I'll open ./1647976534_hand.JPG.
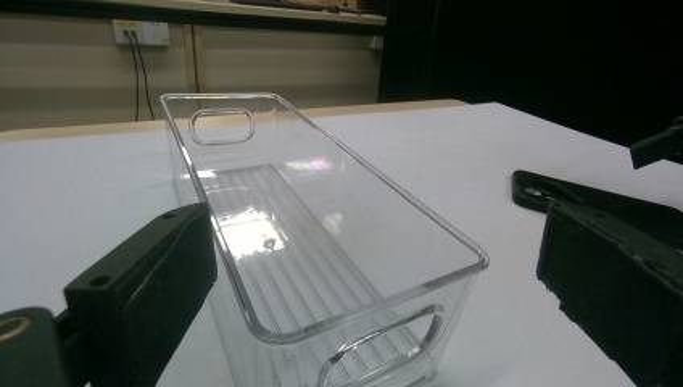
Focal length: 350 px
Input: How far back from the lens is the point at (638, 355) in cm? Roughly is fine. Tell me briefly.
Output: 6 cm, roughly.
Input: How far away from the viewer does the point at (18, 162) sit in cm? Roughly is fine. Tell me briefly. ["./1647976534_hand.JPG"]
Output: Approximately 31 cm.
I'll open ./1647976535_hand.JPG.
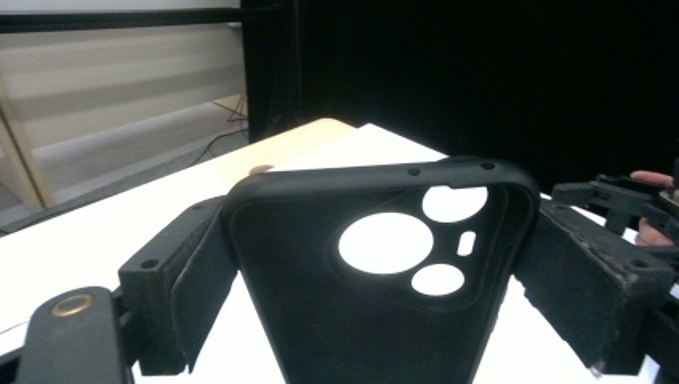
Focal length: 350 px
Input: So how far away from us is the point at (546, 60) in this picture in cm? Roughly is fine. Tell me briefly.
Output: Depth: 84 cm.
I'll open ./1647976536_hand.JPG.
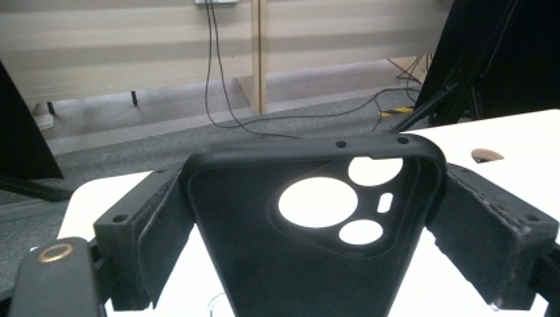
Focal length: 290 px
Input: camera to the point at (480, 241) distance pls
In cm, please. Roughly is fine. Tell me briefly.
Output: Estimated at 7 cm.
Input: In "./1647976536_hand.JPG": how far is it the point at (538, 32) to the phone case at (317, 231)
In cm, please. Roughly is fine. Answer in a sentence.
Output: It's about 145 cm.
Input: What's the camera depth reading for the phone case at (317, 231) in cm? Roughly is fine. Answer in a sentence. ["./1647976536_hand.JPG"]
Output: It's about 10 cm away.
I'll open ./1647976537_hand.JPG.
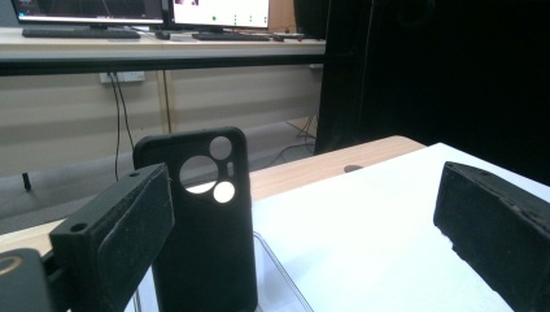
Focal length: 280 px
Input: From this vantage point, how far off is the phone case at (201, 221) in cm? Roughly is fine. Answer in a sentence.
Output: The camera is 21 cm from the phone case at (201, 221).
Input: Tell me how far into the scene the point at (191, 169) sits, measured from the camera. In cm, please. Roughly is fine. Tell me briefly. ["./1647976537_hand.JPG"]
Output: Roughly 169 cm from the viewpoint.
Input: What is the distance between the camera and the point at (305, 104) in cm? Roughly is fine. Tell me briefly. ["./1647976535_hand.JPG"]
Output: Close to 159 cm.
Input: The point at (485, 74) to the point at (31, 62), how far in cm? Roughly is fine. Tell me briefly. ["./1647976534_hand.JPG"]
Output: About 159 cm apart.
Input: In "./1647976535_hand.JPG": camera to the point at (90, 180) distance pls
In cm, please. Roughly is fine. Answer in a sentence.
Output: The depth is 149 cm.
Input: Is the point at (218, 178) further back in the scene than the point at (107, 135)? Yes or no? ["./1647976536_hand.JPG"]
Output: no
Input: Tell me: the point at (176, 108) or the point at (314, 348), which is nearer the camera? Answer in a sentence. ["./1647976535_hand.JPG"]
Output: The closer one is the point at (314, 348).
